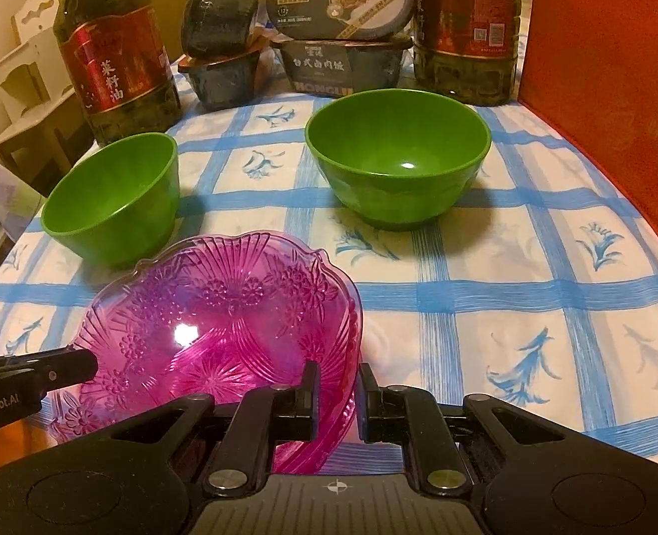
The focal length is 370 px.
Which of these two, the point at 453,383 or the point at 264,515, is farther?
the point at 453,383

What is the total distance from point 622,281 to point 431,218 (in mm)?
179

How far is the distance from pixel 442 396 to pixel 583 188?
0.904ft

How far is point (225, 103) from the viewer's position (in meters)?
0.504

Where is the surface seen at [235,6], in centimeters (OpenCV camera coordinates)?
(-12.5, -34.5, 39.3)

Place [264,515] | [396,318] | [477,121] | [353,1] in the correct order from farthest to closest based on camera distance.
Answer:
1. [353,1]
2. [477,121]
3. [396,318]
4. [264,515]

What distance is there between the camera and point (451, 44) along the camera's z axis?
0.408 m

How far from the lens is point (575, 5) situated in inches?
10.71

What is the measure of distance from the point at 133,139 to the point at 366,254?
0.885 feet

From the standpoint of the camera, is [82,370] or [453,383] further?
[453,383]

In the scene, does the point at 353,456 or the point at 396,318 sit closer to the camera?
the point at 353,456

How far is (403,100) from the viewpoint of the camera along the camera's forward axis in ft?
1.064

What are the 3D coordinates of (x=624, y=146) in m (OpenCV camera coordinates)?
(0.317, -0.135, 0.293)

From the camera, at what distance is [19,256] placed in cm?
36.0

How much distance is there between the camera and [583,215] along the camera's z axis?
0.970 feet

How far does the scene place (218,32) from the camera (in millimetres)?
412

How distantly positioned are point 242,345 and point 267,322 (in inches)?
0.90

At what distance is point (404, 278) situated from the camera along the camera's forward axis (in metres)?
0.274

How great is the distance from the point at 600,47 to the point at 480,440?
0.427 meters

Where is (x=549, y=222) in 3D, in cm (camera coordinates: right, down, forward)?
(20.0, -4.2, 29.5)

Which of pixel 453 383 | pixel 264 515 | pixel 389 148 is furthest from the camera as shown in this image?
pixel 389 148

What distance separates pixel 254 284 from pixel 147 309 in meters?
0.075

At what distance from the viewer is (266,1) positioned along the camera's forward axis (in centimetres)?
42.9
